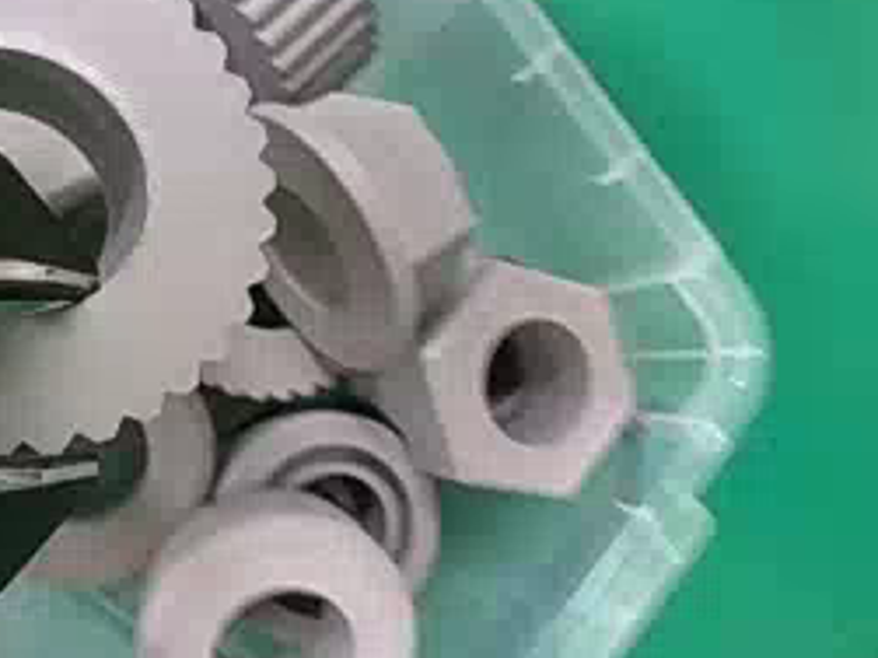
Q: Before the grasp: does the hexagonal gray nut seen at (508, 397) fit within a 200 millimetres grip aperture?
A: Yep.
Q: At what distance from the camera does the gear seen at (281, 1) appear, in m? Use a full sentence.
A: Seen from the camera, the gear seen at (281, 1) lies at a depth of 0.264 metres.
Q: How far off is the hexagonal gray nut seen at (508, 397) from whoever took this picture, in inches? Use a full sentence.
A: The hexagonal gray nut seen at (508, 397) has a depth from the camera of 14.0 inches.
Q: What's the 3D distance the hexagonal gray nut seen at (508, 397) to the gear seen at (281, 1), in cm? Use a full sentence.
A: A straight line from the hexagonal gray nut seen at (508, 397) to the gear seen at (281, 1) would be 19.2 centimetres long.
